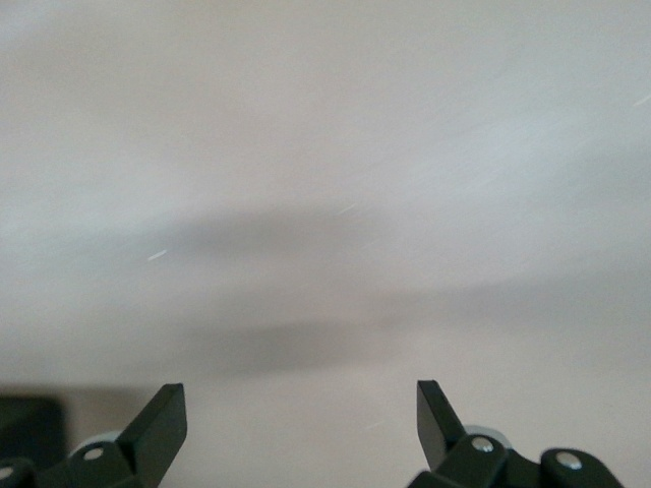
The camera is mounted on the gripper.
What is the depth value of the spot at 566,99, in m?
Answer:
Approx. 0.260 m.
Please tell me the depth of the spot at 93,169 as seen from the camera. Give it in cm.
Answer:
Approx. 29.1 cm.
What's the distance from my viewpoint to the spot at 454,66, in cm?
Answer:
Approx. 26.4 cm.
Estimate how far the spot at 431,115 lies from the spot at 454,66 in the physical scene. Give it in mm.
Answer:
Approx. 35 mm.
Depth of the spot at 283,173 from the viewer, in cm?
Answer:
Approx. 28.0 cm.
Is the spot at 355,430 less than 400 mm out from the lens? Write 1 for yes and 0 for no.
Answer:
1
